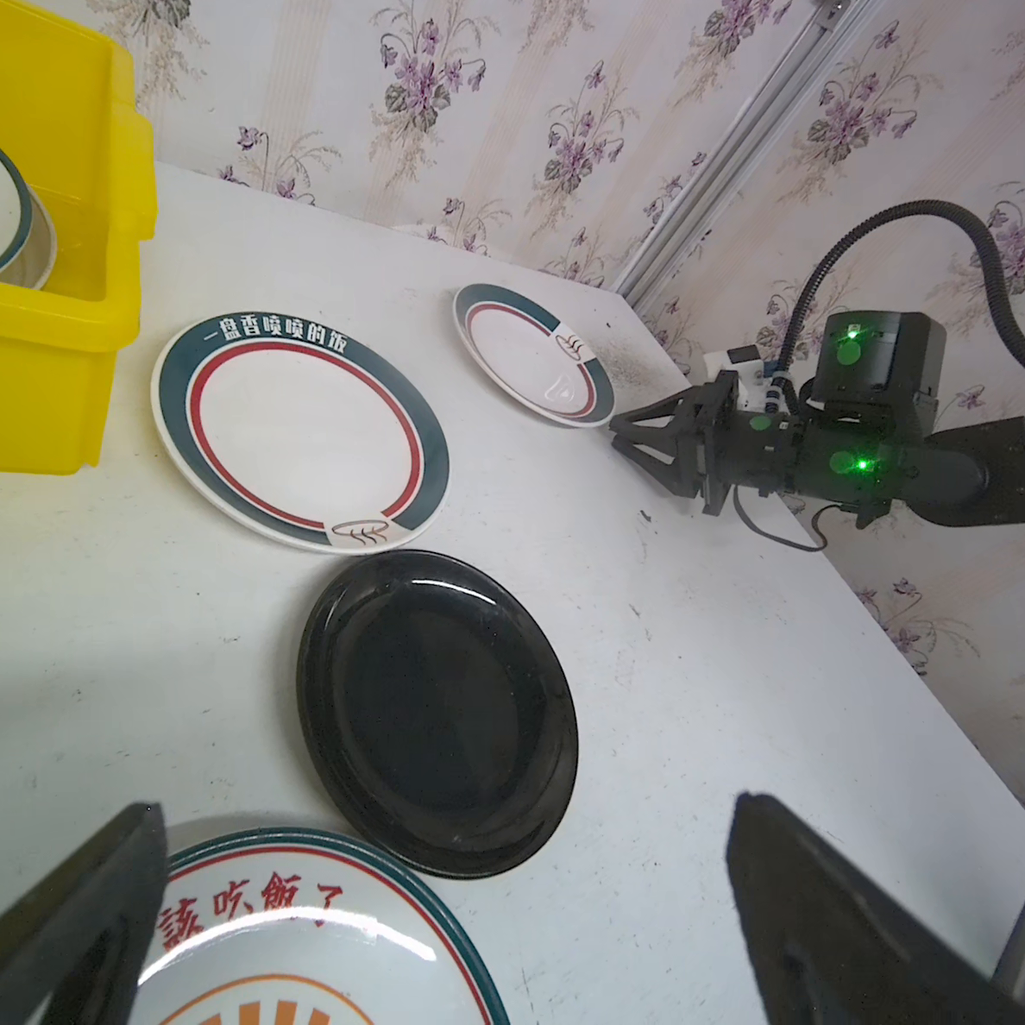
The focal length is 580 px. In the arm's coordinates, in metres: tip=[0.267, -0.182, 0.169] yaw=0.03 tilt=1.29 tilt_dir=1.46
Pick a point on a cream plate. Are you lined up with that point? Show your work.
Cream plate: pixel (300, 933)
Going straight down, the gripper lands at: (239, 988)
Offset right in the picture ~ 0.016 m
Offset up in the picture ~ 0.016 m
Picture right, in the arm's axes = (cos(yaw), sin(yaw)) = (cos(0.03), sin(0.03)) = (1.000, 0.030)
Picture up, in the arm's axes = (-sin(yaw), cos(yaw)) = (-0.030, 1.000)
Move = offset right * picture right + offset up * picture up = 0.016 * (1.000, 0.030) + 0.016 * (-0.030, 1.000) = (0.016, 0.016) m
Target = tip + move = (0.267, -0.182) + (0.016, 0.016) = (0.283, -0.166) m
Distance to move = sqrt(0.016**2 + 0.016**2) = 0.023 m
Lined up (within 0.02 m)? 0.023 >= 0.02, so no
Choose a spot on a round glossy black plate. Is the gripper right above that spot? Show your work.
Round glossy black plate: pixel (432, 685)
Going straight down, the gripper lands at: (239, 988)
Offset right in the picture ~ 0.067 m
Offset up in the picture ~ 0.118 m
Picture right, in the arm's axes = (cos(yaw), sin(yaw)) = (cos(0.03), sin(0.03)) = (1.000, 0.030)
Picture up, in the arm's axes = (-sin(yaw), cos(yaw)) = (-0.030, 1.000)
Move = offset right * picture right + offset up * picture up = 0.067 * (1.000, 0.030) + 0.118 * (-0.030, 1.000) = (0.063, 0.120) m
Target = tip + move = (0.267, -0.182) + (0.063, 0.120) = (0.330, -0.062) m
Distance to move = sqrt(0.063**2 + 0.120**2) = 0.136 m
Lined up (within 0.02 m)? 0.136 >= 0.02, so no
